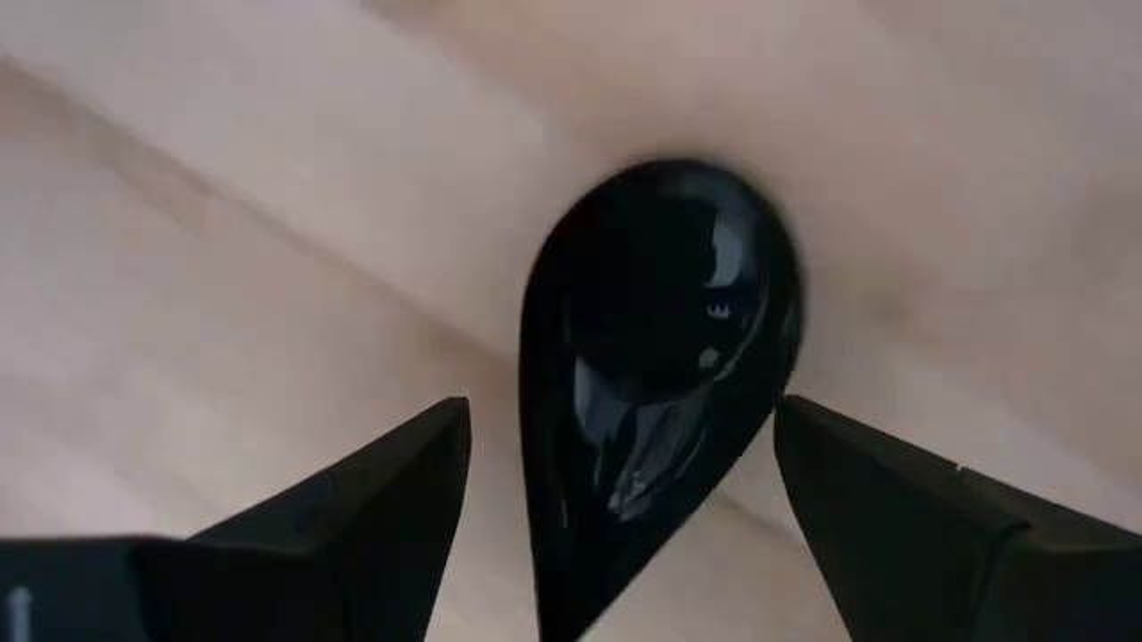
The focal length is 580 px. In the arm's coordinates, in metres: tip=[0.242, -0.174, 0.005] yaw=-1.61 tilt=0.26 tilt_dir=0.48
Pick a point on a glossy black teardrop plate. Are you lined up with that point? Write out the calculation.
Glossy black teardrop plate: at (652, 339)
Going straight down, the gripper lands at: (629, 421)
Offset right in the picture ≈ 0.004 m
Offset up in the picture ≈ 0.016 m
Picture right, in the arm's axes = (cos(yaw), sin(yaw)) = (cos(-1.61), sin(-1.61)) = (-0.039, -0.999)
Picture up, in the arm's axes = (-sin(yaw), cos(yaw)) = (0.999, -0.039)
Move = offset right · picture right + offset up · picture up = 0.004 · (-0.039, -0.999) + 0.016 · (0.999, -0.039) = (0.016, -0.005) m
Goal = tip + move = (0.242, -0.174) + (0.016, -0.005) = (0.258, -0.179) m
Distance to move = √(0.016² + (-0.005)²) = 0.017 m
Lined up (within 0.02 m)? 0.017 < 0.02, so yes
